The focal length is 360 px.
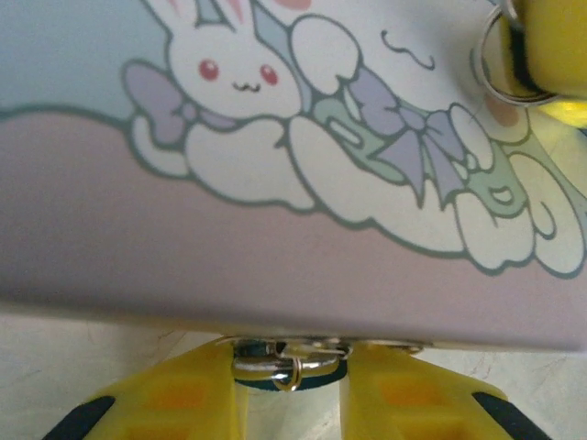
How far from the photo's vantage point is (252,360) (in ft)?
0.241

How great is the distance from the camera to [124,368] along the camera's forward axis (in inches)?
3.35

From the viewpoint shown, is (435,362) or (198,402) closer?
(198,402)

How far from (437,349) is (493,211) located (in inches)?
4.06

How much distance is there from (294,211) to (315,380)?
5.2 cm

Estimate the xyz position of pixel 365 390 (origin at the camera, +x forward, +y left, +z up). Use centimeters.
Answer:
(6.5, -1.4, -3.1)

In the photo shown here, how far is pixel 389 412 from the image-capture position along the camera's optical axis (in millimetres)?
58

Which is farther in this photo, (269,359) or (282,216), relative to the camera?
(269,359)

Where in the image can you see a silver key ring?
(495, 60)

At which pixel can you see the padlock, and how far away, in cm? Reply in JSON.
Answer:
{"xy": [289, 356], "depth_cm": 7.0}

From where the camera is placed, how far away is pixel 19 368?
0.250 feet

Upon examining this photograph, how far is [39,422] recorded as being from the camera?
7.5 cm

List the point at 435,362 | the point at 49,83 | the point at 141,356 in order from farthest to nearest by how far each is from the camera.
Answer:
the point at 435,362, the point at 141,356, the point at 49,83

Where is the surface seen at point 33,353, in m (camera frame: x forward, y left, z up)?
(0.078, 0.056, -0.029)

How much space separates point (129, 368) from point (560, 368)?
0.639 ft

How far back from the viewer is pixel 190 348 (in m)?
0.094

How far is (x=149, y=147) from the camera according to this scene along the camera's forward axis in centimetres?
3.1

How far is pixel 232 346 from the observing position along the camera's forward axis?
8.2 cm

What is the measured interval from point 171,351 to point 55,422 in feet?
0.088
